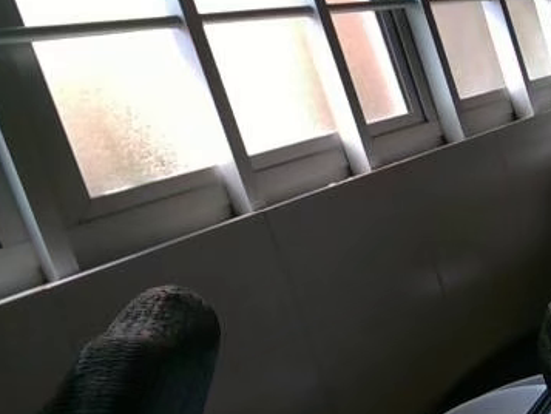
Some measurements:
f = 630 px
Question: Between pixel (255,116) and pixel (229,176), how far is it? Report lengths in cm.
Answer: 9.7

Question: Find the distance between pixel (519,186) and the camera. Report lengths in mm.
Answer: 825

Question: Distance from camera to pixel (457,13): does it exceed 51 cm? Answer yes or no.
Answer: Yes

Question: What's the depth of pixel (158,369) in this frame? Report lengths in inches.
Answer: 3.0

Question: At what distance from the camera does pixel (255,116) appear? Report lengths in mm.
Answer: 704

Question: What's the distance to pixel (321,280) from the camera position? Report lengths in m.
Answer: 0.589

